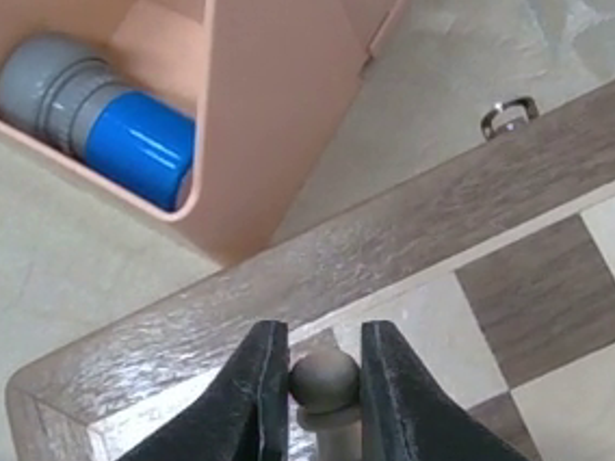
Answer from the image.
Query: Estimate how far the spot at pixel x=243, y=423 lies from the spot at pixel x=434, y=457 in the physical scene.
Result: About 2.1 cm.
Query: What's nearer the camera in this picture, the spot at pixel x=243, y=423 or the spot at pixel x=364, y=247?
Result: The spot at pixel x=243, y=423.
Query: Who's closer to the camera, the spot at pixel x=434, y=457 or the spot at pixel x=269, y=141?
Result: The spot at pixel x=434, y=457.
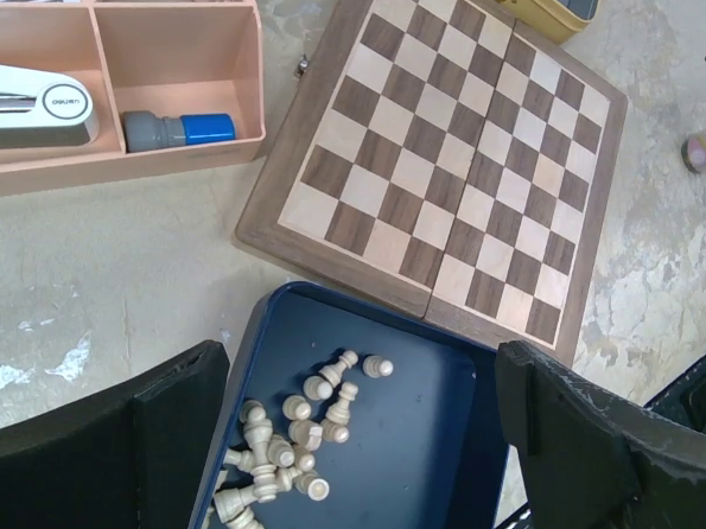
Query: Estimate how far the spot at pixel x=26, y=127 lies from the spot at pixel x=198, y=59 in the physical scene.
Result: About 10.6 cm.
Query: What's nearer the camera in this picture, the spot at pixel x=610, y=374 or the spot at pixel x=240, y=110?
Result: The spot at pixel x=240, y=110.
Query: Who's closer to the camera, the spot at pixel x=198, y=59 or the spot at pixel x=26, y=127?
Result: The spot at pixel x=26, y=127.
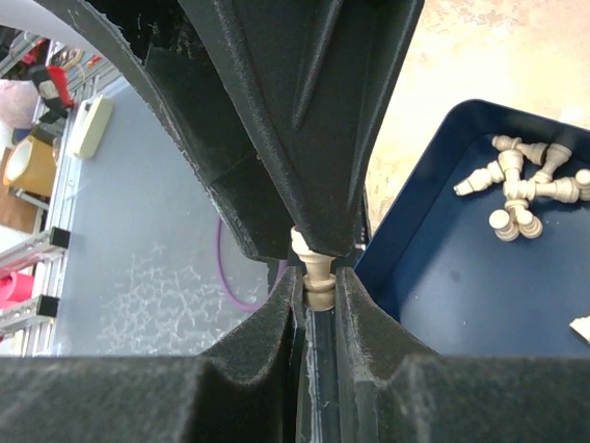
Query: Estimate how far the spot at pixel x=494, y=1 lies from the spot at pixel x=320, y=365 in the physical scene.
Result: About 36.3 cm.
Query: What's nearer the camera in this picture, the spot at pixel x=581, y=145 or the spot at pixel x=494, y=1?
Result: The spot at pixel x=581, y=145.
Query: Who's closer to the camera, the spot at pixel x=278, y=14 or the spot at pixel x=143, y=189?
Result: The spot at pixel x=278, y=14.
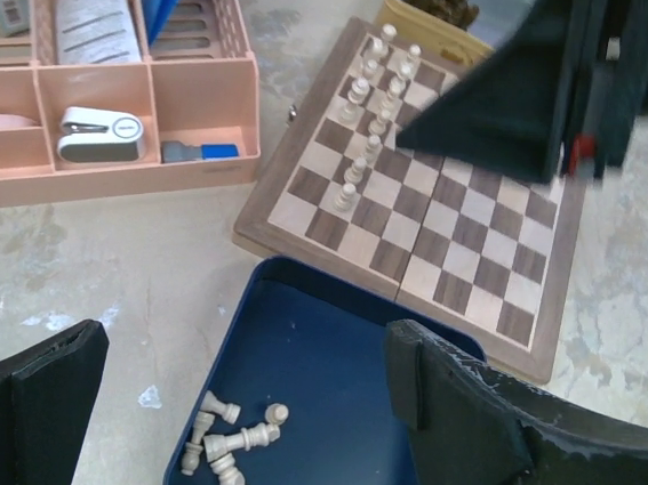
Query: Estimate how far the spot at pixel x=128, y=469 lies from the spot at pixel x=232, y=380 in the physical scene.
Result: About 9.4 cm.
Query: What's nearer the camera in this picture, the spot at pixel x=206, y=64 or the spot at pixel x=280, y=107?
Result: The spot at pixel x=206, y=64.
